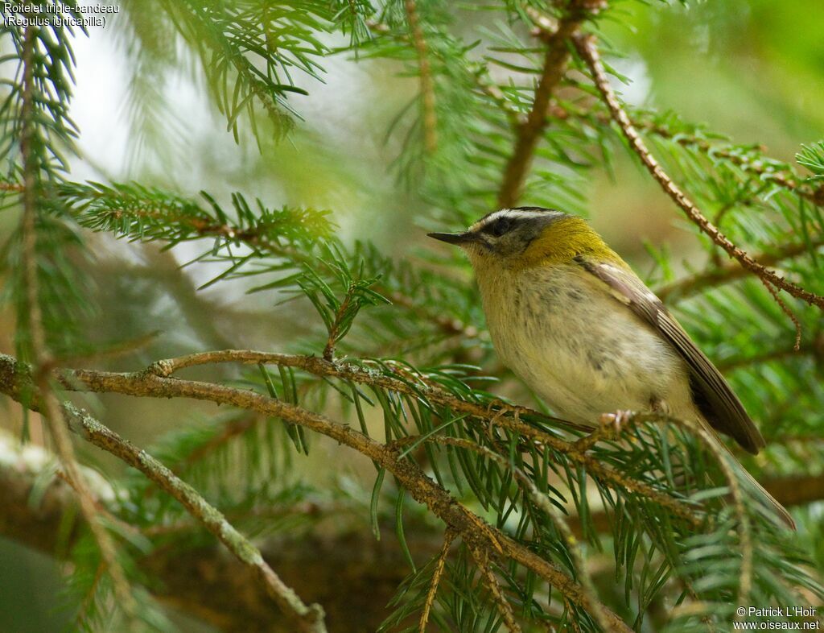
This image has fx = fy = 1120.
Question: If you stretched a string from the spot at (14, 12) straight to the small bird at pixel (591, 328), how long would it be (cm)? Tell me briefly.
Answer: The distance is about 10.7 cm.

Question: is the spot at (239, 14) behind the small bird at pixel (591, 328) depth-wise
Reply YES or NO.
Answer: NO

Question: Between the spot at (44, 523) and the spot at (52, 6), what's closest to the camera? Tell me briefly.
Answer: The spot at (52, 6) is closer to the camera.

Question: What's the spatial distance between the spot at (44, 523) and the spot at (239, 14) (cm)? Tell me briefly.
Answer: Just about 10.9 cm.

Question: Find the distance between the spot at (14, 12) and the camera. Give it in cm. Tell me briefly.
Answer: Roughly 13.7 cm.

